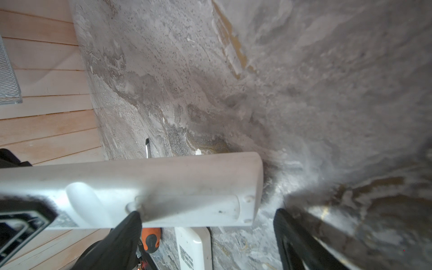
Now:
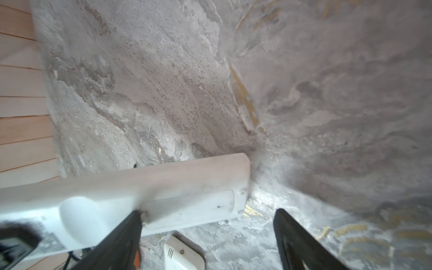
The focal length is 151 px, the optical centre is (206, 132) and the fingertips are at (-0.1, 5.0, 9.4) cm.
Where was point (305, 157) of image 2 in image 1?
[305, 91]
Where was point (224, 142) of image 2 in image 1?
[215, 96]
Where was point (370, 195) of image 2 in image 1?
[409, 127]
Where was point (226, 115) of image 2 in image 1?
[213, 63]
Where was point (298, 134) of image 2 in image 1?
[294, 61]
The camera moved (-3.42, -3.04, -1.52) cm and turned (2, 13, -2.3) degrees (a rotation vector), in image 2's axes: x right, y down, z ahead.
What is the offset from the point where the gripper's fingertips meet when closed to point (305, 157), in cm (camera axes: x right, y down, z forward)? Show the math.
In image 1: (305, 91)
Lens distortion: small
Without the rotation = (305, 91) rotated by (-2, -13, 2.3) degrees = (262, 104)
Disparity in y = 104 − 157 = -53 px
Pixels from centre = 104 − 132 = -28 px
Depth = (focal length × move down − pixels from centre × move ahead) / disparity = (151 × (-3.04) − (-28) × (-1.52)) / (-53) = (-459.04 − 42.56) / (-53) = -501.6 / (-53) = 9.5 cm
Right of the camera = (x − centre x) × depth / focal length = (305 − 206) × 9.5 / 151 = 6.2 cm
Down from the camera = (y − centre y) × depth / focal length = (157 − 132) × 9.5 / 151 = 1.6 cm
Offset = (right, down, depth) − fingertips = (6.2, 1.6, 9.5) − (-0.1, 5.0, 9.4) = (6.3, -3.4, 0.1) cm
Between the fingers? no
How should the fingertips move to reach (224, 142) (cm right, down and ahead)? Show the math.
In image 1: (215, 96)
Lens distortion: small
Without the rotation = (215, 96) rotated by (-2, -13, 2.3) degrees = (182, 101)
Disparity in x = 182 − 224 = -42 px
Pixels from centre = 182 − 206 = -24 px
Depth = (focal length × move right − pixels from centre × move ahead) / disparity = (151 × (-3.42) − (-24) × (-1.52)) / (-42) = (-516.42 − 36.48) / (-42) = -552.9 / (-42) = 13.2 cm
Right of the camera = (x − centre x) × depth / focal length = (224 − 206) × 13.2 / 151 = 1.6 cm
Down from the camera = (y − centre y) × depth / focal length = (142 − 132) × 13.2 / 151 = 0.9 cm
Offset = (right, down, depth) − fingertips = (1.6, 0.9, 13.2) − (-0.1, 5.0, 9.4) = (1.7, -4.1, 3.8) cm
Between the fingers? no
